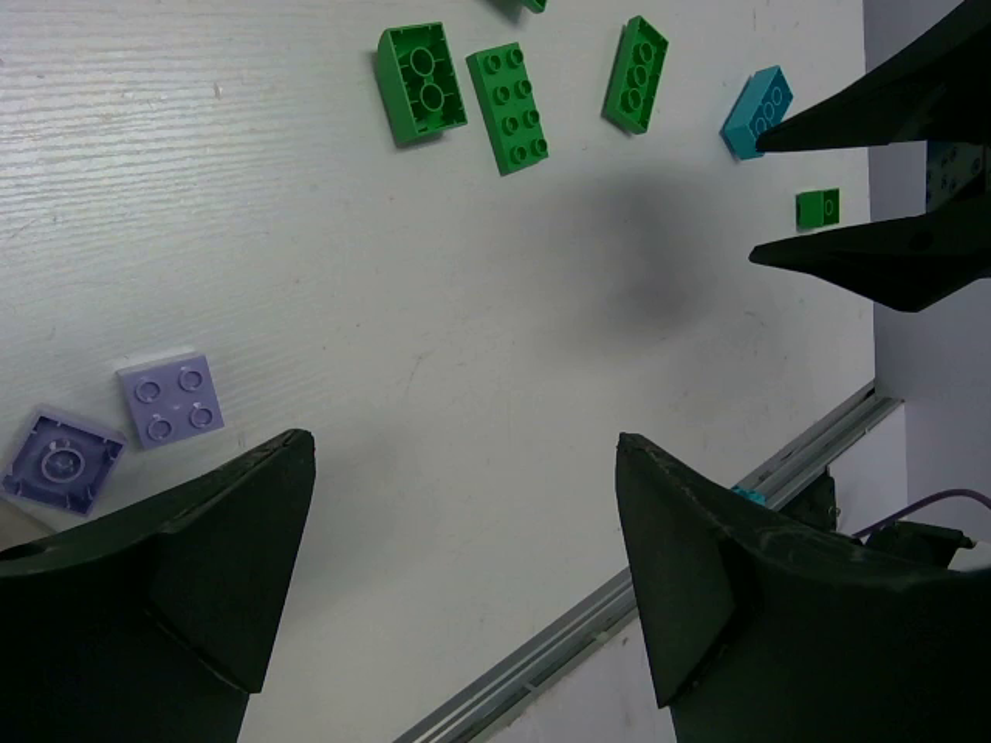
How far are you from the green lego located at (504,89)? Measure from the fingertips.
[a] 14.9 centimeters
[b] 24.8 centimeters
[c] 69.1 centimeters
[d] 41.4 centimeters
b

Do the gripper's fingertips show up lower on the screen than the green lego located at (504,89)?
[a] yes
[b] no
a

